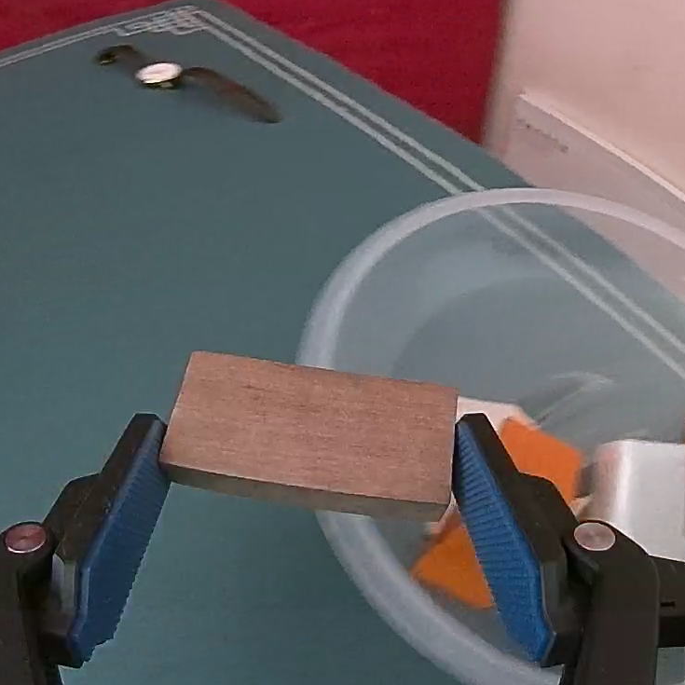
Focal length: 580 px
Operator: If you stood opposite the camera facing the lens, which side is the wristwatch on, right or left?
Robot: Right
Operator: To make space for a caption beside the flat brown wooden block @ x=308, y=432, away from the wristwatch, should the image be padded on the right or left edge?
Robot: Right
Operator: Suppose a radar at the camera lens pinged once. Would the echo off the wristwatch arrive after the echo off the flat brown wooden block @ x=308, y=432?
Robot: Yes
